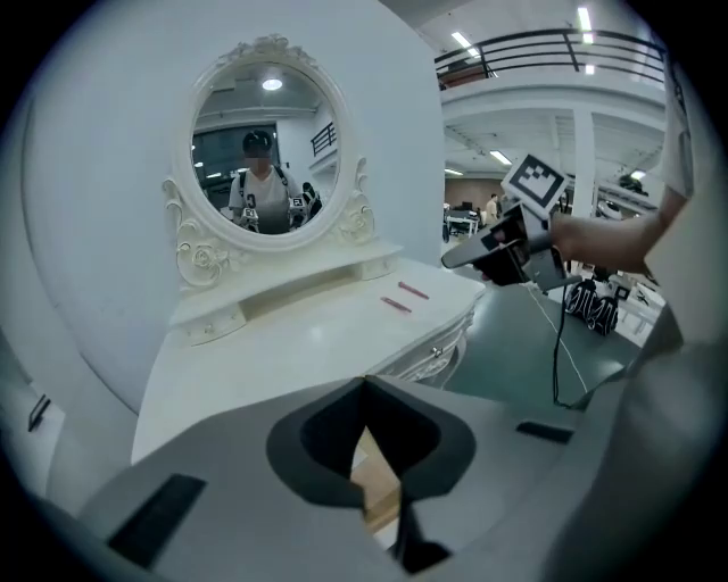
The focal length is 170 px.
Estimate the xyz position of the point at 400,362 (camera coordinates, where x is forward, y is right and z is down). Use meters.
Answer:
(0.369, 0.090, 0.157)

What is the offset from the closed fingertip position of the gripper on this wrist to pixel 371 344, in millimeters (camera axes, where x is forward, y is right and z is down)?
(225, 12, 51)

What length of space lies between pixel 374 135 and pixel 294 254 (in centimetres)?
54.6

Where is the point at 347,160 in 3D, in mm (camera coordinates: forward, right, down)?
(503, -47, -456)

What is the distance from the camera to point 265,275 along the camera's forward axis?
0.46 m

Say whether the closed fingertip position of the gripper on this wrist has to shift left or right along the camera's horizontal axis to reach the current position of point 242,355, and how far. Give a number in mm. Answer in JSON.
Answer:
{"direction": "left", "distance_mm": 268}

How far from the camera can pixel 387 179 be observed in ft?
2.05

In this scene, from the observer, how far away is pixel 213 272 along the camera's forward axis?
39.6 cm

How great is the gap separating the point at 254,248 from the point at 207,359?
0.32 m

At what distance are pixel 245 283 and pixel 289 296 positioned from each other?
0.475 feet

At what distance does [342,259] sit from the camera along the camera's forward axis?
52.9 cm

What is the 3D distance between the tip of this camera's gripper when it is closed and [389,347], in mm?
229

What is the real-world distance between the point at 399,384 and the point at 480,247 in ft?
0.65

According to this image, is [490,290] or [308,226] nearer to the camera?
[308,226]

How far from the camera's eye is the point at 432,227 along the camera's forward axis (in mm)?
918

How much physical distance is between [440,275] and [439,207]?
0.57 meters

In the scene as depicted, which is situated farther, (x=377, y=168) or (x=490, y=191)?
(x=490, y=191)

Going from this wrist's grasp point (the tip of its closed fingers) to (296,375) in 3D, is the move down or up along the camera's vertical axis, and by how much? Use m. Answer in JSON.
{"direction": "down", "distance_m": 0.095}

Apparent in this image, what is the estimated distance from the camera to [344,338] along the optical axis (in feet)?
1.17

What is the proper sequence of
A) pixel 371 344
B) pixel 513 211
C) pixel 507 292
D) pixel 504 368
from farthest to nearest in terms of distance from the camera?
pixel 507 292 → pixel 504 368 → pixel 371 344 → pixel 513 211

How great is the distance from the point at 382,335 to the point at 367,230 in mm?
440

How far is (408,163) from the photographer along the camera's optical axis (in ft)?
2.16

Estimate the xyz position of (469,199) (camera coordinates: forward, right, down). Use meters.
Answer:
(4.809, 3.636, -3.170)

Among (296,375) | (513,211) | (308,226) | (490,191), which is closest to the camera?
(513,211)

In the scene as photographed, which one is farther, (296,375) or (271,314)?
(271,314)

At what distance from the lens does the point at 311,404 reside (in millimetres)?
73

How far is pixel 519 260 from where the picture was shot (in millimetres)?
171
